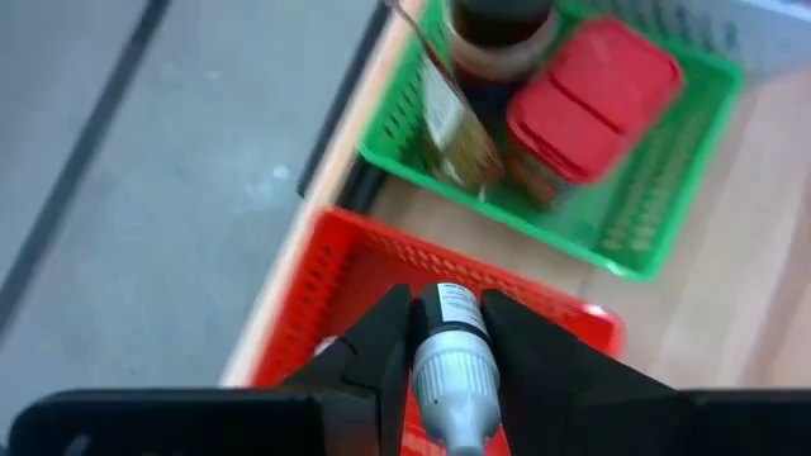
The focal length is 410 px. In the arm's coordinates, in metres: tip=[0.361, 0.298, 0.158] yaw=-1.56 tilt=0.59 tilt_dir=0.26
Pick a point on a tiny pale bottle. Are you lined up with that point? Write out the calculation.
Tiny pale bottle: pixel (451, 361)
Spot straight below the gripper: (447, 303)
Error right in the image ≈ 0.003 m
Error up in the image ≈ -0.013 m
Image right, in the arm's axes = (cos(yaw), sin(yaw)) = (cos(-1.56), sin(-1.56)) = (0.011, -1.000)
Image up, in the arm's axes = (-sin(yaw), cos(yaw)) = (1.000, 0.011)
Move = error right · image right + error up · image up = 0.003 · (0.011, -1.000) + (-0.013) · (1.000, 0.011) = (-0.013, -0.003) m
New position = tip + move = (0.361, 0.298) + (-0.013, -0.003) = (0.348, 0.295) m
Length of the move = √((-0.013)² + (-0.003)²) = 0.013 m
Lined up (within 0.02 m)? 0.013 < 0.02, so yes
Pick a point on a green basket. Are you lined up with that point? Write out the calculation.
Green basket: pixel (634, 202)
Spot straight below the gripper: (447, 303)
Error right in the image ≈ 0.094 m
Error up in the image ≈ 0.059 m
Image right, in the arm's axes = (cos(yaw), sin(yaw)) = (cos(-1.56), sin(-1.56)) = (0.011, -1.000)
Image up, in the arm's axes = (-sin(yaw), cos(yaw)) = (1.000, 0.011)
Move = error right · image right + error up · image up = 0.094 · (0.011, -1.000) + 0.059 · (1.000, 0.011) = (0.060, -0.093) m
New position = tip + move = (0.361, 0.298) + (0.060, -0.093) = (0.421, 0.205) m
Length of the move = √(0.060² + (-0.093)²) = 0.111 m
Lined up (within 0.02 m)? 0.111 ≥ 0.02, so no
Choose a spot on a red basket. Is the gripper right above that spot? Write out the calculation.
Red basket: pixel (420, 274)
Spot straight below the gripper: (447, 303)
Error right in the image ≈ -0.026 m
Error up in the image ≈ 0.023 m
Image right, in the arm's axes = (cos(yaw), sin(yaw)) = (cos(-1.56), sin(-1.56)) = (0.011, -1.000)
Image up, in the arm's axes = (-sin(yaw), cos(yaw)) = (1.000, 0.011)
Move = error right · image right + error up · image up = -0.026 · (0.011, -1.000) + 0.023 · (1.000, 0.011) = (0.023, 0.026) m
New position = tip + move = (0.361, 0.298) + (0.023, 0.026) = (0.384, 0.324) m
Length of the move = √(0.023² + 0.026²) = 0.035 m
Lined up (within 0.02 m)? 0.035 ≥ 0.02, so no
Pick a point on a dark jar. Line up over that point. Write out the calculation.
Dark jar: pixel (497, 31)
Spot straight below the gripper: (447, 303)
Error right in the image ≈ 0.019 m
Error up in the image ≈ 0.103 m
Image right, in the arm's axes = (cos(yaw), sin(yaw)) = (cos(-1.56), sin(-1.56)) = (0.011, -1.000)
Image up, in the arm's axes = (-sin(yaw), cos(yaw)) = (1.000, 0.011)
Move = error right · image right + error up · image up = 0.019 · (0.011, -1.000) + 0.103 · (1.000, 0.011) = (0.103, -0.018) m
New position = tip + move = (0.361, 0.298) + (0.103, -0.018) = (0.464, 0.280) m
Length of the move = √(0.103² + (-0.018)²) = 0.105 m
Lined up already (within 0.02 m)? 0.105 ≥ 0.02, so no
